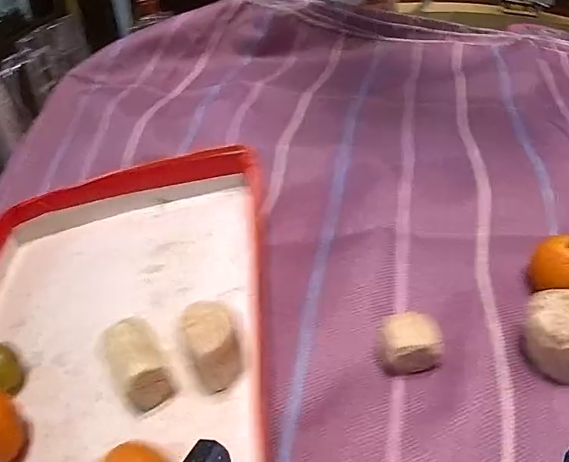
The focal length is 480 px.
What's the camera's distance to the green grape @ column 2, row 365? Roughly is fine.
Approximately 21 cm
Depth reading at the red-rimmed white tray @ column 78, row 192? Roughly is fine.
Approximately 31 cm
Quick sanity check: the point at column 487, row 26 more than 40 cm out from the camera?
Yes
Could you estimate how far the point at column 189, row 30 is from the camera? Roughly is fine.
Approximately 45 cm
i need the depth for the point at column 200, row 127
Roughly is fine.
Approximately 36 cm
